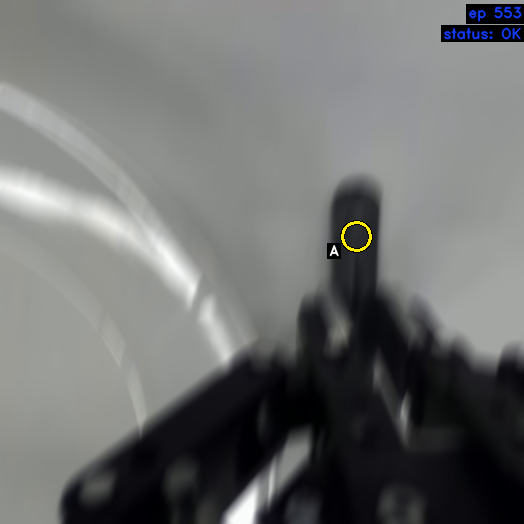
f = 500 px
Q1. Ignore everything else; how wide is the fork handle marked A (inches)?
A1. 0.6 inches.

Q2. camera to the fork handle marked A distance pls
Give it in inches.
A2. 6.3 inches.

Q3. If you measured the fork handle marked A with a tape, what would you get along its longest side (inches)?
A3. 1.6 inches.

